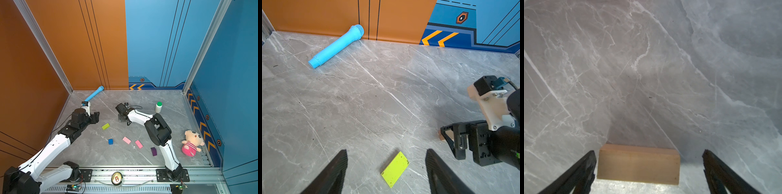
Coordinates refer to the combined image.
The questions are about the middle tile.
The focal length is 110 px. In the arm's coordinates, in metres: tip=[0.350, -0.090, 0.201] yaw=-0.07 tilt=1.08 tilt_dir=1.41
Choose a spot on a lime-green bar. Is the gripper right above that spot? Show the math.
Lime-green bar: at (395, 168)
Going straight down, the gripper lands at: (371, 169)
Gap right in the picture ≈ 0.049 m
Gap up in the picture ≈ -0.001 m
Picture right, in the arm's axes = (cos(yaw), sin(yaw)) = (cos(-0.07), sin(-0.07)) = (0.998, -0.070)
Picture up, in the arm's axes = (-sin(yaw), cos(yaw)) = (0.070, 0.998)
Move = gap right · picture right + gap up · picture up = 0.049 · (0.998, -0.070) + (-0.001) · (0.070, 0.998) = (0.049, -0.004) m
Target = tip + move = (0.350, -0.090) + (0.049, -0.004) = (0.399, -0.094) m
Length of the move = √(0.049² + (-0.004)²) = 0.049 m
Lined up (within 0.02 m)? 0.049 ≥ 0.02, so no
